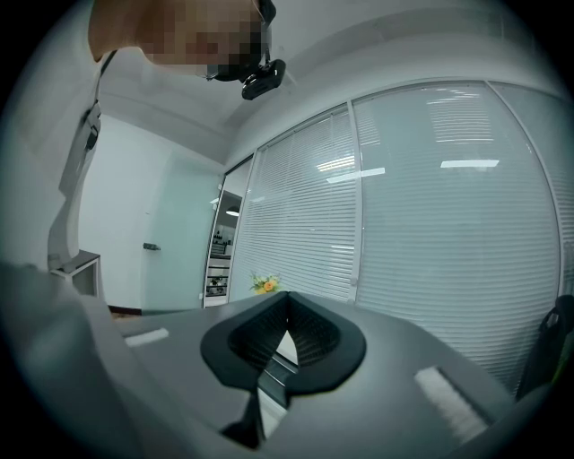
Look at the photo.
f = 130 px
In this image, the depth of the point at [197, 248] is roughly 1762 millimetres.
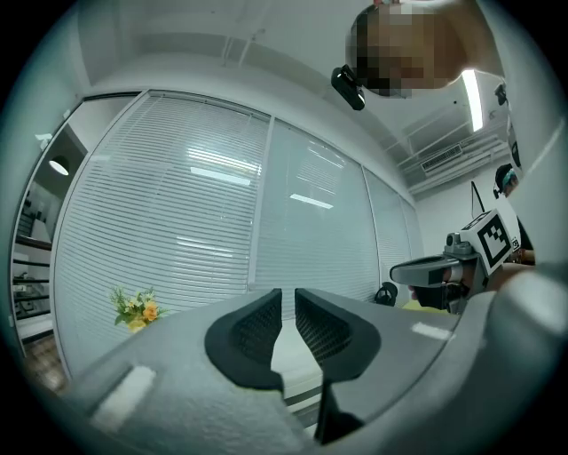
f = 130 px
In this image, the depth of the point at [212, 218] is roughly 566 millimetres.
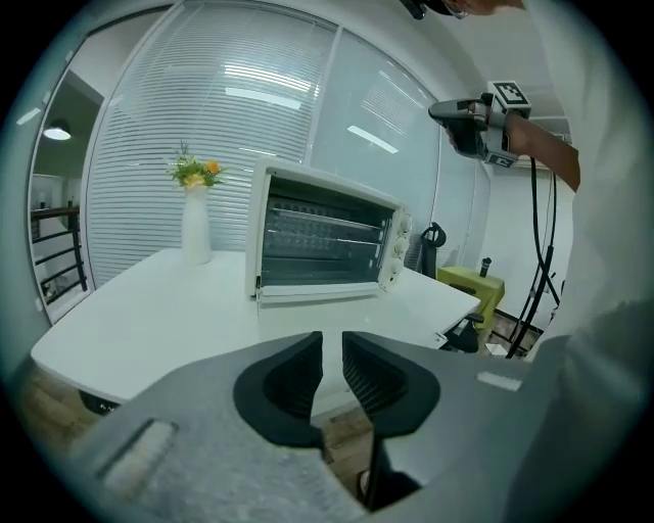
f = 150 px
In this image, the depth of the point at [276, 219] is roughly 296 millimetres.
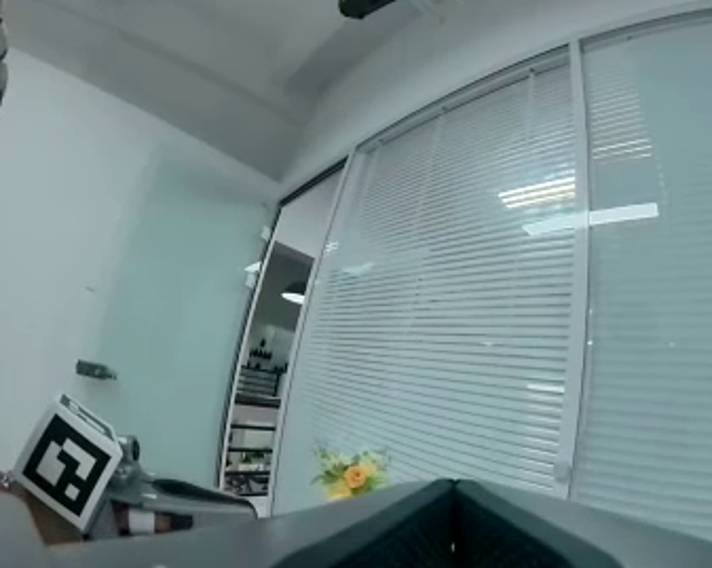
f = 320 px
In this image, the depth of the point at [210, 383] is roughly 1968 millimetres.
